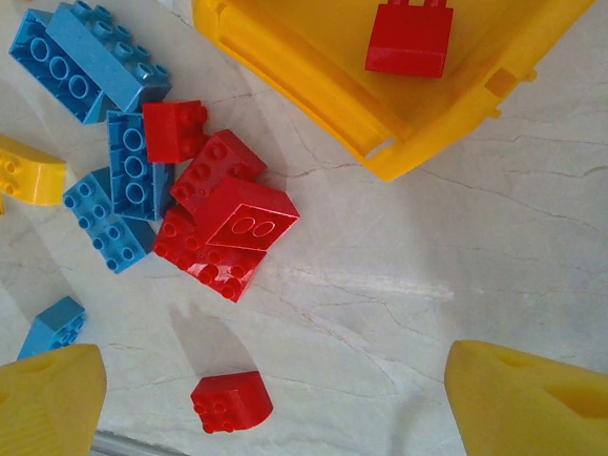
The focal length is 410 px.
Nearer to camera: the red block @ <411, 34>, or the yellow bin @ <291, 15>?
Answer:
the red block
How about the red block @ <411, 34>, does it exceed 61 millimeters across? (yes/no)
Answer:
no
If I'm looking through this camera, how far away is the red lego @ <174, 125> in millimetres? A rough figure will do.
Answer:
216 millimeters
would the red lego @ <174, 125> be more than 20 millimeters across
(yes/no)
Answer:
yes
